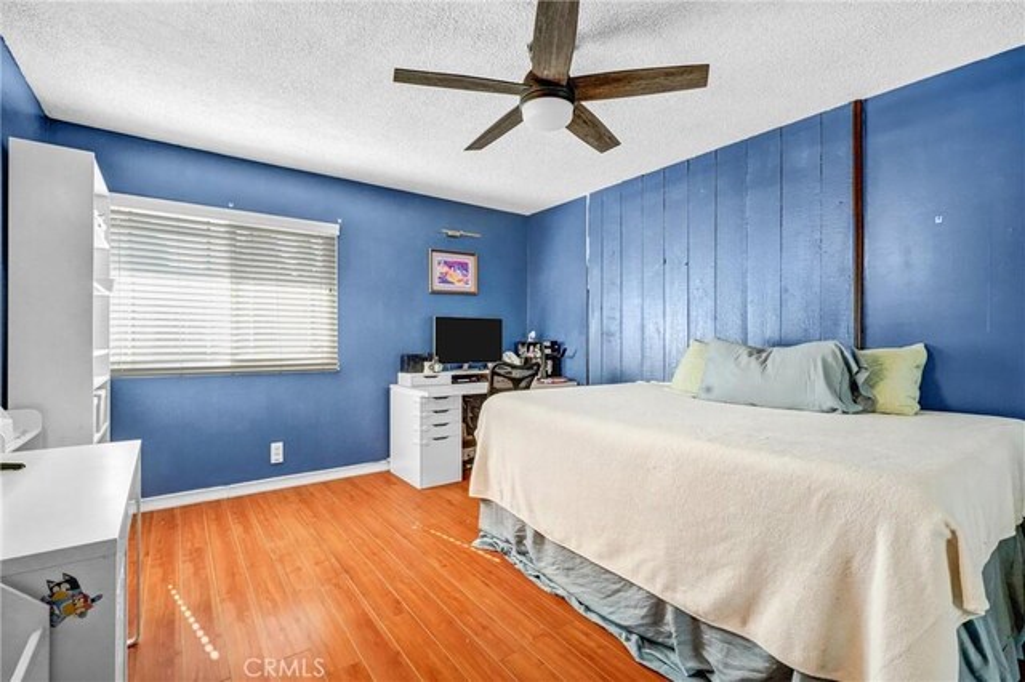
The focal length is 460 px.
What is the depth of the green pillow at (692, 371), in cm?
303.4
